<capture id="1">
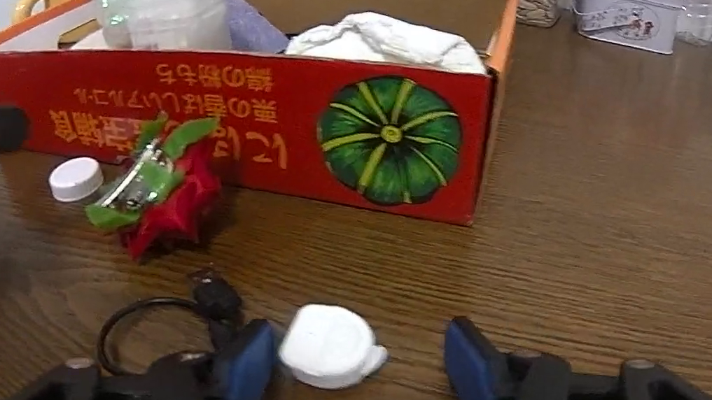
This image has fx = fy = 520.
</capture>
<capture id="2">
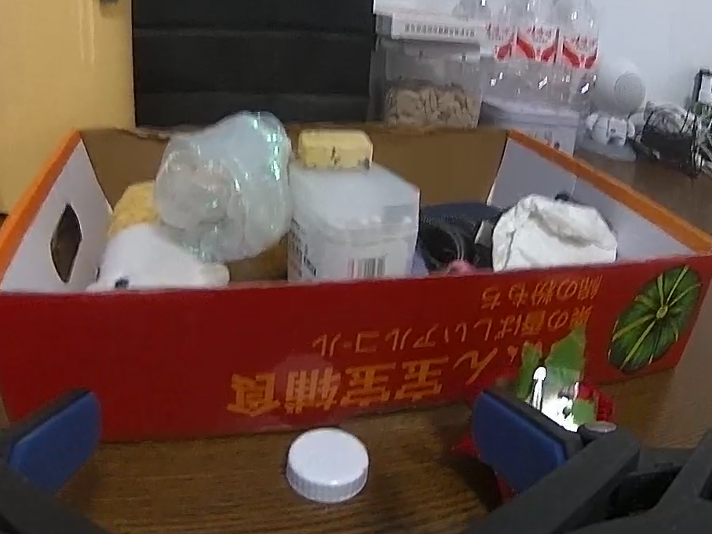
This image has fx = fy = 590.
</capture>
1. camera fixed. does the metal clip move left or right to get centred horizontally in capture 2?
left
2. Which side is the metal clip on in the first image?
left
